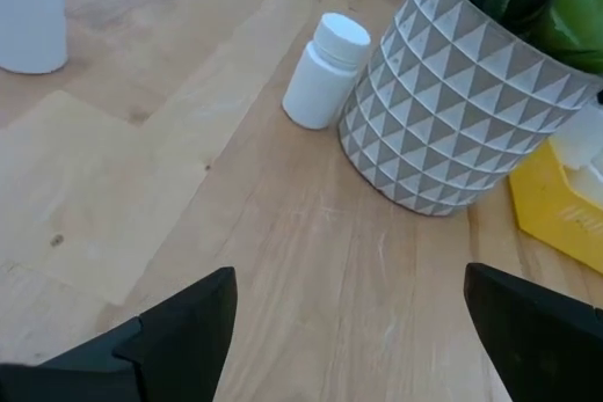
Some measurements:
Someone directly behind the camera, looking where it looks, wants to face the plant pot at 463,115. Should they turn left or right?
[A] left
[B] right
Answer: B
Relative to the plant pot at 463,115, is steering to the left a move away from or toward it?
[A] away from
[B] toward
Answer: A
